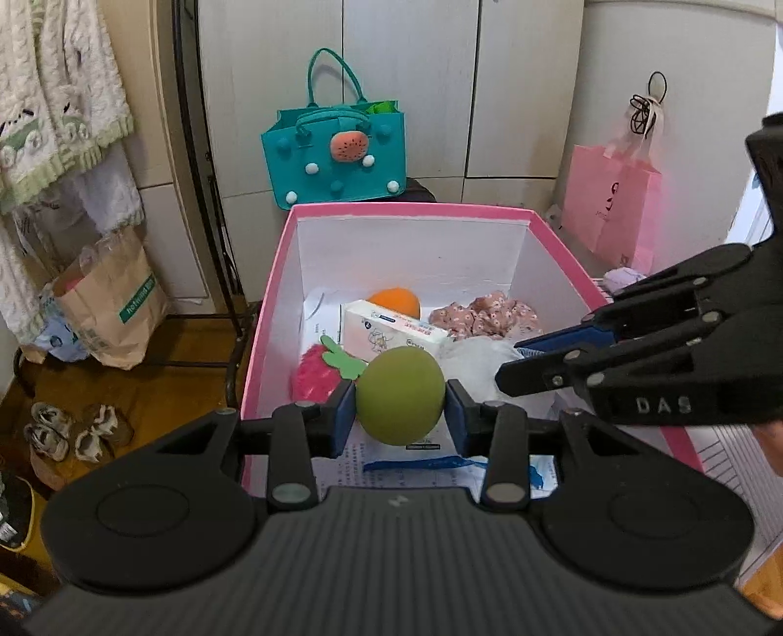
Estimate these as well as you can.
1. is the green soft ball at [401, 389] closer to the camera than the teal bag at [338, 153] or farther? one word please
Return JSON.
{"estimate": "closer"}
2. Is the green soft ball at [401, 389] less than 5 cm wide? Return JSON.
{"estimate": true}
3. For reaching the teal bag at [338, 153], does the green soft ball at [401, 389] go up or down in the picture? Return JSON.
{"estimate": "up"}
